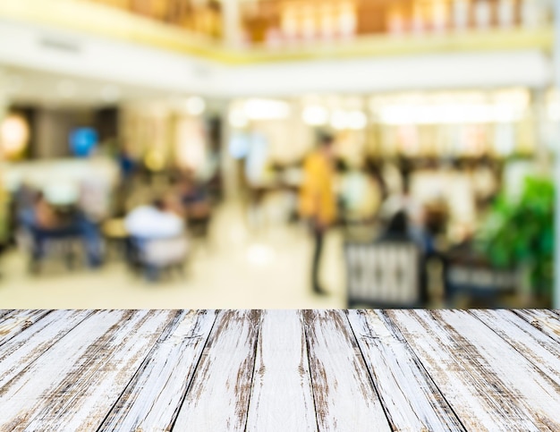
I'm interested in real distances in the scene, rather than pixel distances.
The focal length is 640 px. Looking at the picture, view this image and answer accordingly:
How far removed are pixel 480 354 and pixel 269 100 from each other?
1407cm

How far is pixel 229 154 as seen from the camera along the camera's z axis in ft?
55.6

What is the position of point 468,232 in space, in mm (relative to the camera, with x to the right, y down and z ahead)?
(1813, 164, 6121)

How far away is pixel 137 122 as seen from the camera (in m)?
17.3

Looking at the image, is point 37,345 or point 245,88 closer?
point 37,345

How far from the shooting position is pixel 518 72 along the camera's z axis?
11609 millimetres

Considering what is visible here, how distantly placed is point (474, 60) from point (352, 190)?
3282 millimetres

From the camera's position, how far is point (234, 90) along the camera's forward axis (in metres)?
13.5

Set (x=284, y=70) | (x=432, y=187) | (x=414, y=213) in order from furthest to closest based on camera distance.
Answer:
1. (x=284, y=70)
2. (x=432, y=187)
3. (x=414, y=213)

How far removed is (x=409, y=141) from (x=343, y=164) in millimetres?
4143

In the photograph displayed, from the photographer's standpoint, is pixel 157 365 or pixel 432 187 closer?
pixel 157 365

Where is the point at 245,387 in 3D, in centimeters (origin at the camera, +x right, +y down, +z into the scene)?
(-6, 31, 115)

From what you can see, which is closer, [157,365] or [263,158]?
[157,365]

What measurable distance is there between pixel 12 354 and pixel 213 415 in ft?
1.78

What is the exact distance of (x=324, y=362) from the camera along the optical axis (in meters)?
1.27

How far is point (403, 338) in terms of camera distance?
143cm

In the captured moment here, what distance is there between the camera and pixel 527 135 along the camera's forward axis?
15.0 m

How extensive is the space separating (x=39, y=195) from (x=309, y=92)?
6.39m

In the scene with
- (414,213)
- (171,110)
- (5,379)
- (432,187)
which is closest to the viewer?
(5,379)

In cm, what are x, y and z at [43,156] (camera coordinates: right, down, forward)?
(-519, -131, 1395)

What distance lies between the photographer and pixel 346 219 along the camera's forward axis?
1051 cm

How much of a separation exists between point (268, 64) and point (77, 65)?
4738 millimetres

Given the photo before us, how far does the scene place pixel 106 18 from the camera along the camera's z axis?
9.74m
